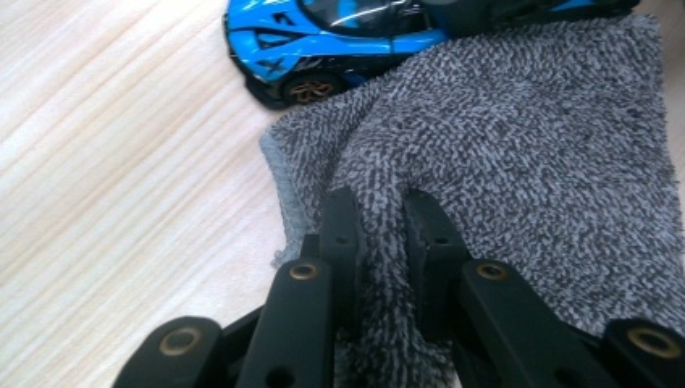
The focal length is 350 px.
Prompt: Give the depth of the car at (323, 41) relative to the camera. Use mm.
Response: 127

Prompt: Of the surface at (259, 244) and the grey terry cloth at (517, 162), which sits deeper in the scene?
Response: surface at (259, 244)

Prompt: between the surface at (659, 215) and the surface at (267, 28) which is further from camera
Response: surface at (267, 28)

Prompt: Need depth of the surface at (142, 97) from the camera. Use mm.
Response: 150

Prompt: Can you measure the grey terry cloth at (517, 162) to the surface at (142, 97) (mm)?
Response: 148

Prompt: Depth to the surface at (459, 193), please. Use mm.
Response: 88

Prompt: What depth would a depth sensor at the camera report for the surface at (504, 235) (mm)?
Response: 88

